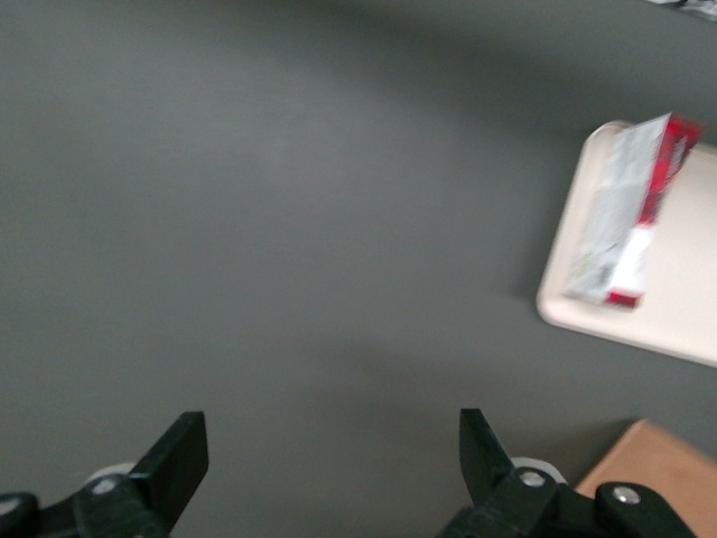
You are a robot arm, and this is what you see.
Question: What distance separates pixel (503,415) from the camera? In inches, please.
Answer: 23.5 in.

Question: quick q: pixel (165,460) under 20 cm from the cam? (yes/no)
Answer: Yes.

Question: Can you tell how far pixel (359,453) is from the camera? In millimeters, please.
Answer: 596 mm.

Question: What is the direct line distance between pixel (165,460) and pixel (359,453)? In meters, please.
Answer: 0.520 m.

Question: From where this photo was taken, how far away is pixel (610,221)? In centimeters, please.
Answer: 52.3 cm.

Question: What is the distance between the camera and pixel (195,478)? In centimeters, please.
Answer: 14.1 cm.

